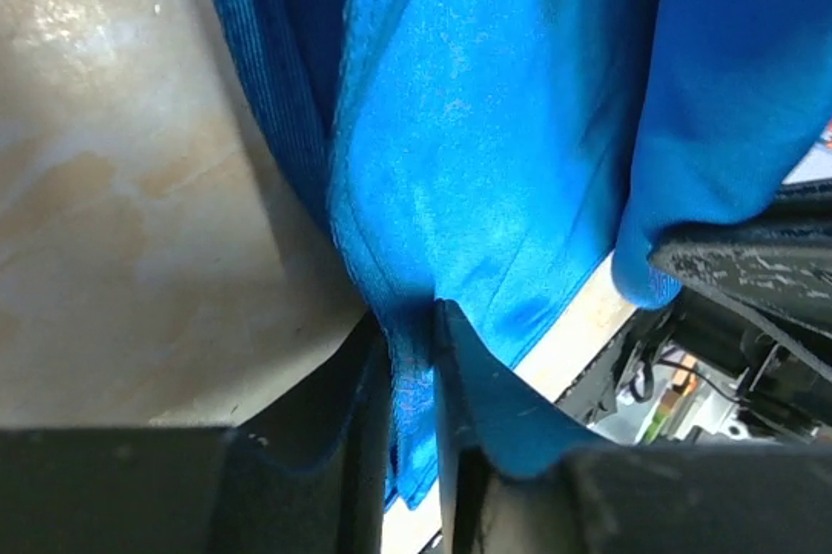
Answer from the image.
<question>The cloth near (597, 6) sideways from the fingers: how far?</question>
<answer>I need to move sideways to line up with the cloth near (597, 6), and the move is 0.041 m to the right.</answer>
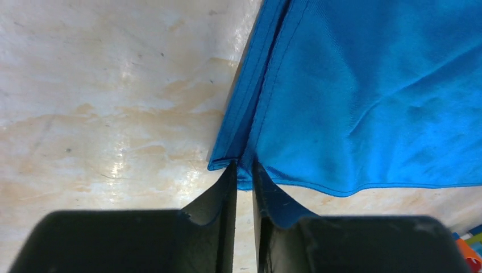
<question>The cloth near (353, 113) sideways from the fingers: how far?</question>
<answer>I need to move sideways to line up with the cloth near (353, 113), and the move is 0.065 m to the right.</answer>
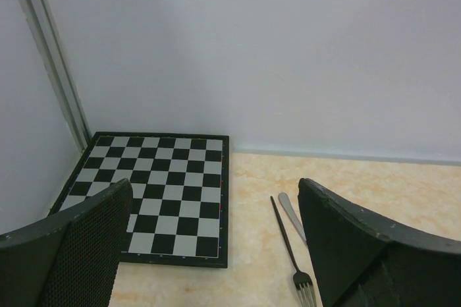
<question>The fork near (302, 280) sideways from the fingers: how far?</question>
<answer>I need to move sideways to line up with the fork near (302, 280), and the move is 0.131 m to the right.</answer>
